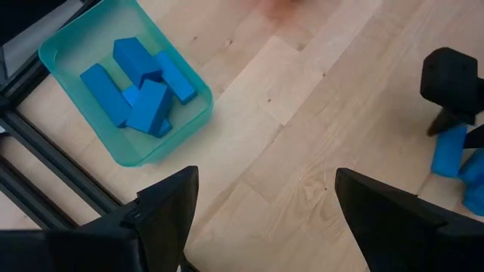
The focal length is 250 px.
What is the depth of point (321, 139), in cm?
32.7
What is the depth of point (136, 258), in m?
0.059
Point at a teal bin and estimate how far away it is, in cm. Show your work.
Pixel: (61, 49)
Endpoints: (81, 15), (178, 146)
Size in pixels = sqrt((178 - 81)**2 + (146 - 15)**2) = 163 px
Physical size ~ 21.2 cm
Depth = focal length * physical size / size in pixels = 250 * 21.2 / 163 = 32.5 cm
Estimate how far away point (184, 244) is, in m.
0.091
